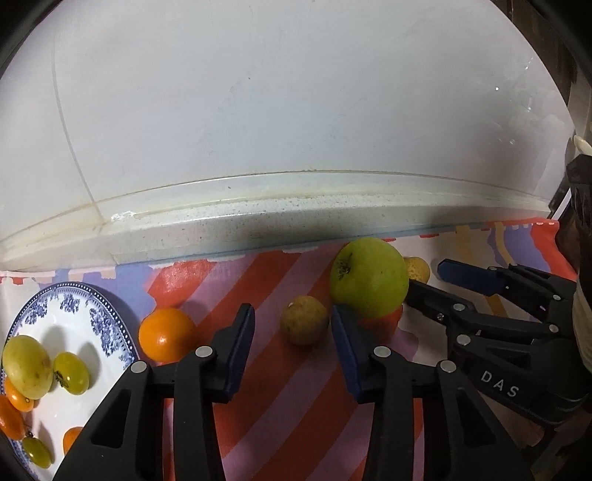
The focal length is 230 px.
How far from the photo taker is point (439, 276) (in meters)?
0.162

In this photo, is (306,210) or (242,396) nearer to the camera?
(242,396)

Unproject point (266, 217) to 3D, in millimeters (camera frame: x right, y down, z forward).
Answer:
(-17, -22, 143)

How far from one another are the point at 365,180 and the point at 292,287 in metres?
0.091

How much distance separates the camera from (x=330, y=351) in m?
0.126

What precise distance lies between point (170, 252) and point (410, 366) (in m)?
0.158

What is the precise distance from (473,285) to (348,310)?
0.111m

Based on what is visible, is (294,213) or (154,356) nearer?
(154,356)

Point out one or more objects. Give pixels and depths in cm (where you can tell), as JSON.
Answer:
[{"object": "striped mat", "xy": [259, 388], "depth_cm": 10.9}, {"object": "blue-patterned white plate", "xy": [92, 326]}]

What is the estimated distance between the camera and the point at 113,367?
9.4 cm

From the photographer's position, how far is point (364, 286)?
0.377ft

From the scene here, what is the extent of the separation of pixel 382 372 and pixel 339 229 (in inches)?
4.45

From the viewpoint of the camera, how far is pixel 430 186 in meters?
0.164

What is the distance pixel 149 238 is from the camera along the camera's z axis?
0.438ft

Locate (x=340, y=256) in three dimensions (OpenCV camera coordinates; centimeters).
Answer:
(2.9, 0.3, 13.7)

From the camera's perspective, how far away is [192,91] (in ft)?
0.283

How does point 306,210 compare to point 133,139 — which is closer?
point 133,139

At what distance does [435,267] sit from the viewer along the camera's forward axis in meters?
0.166
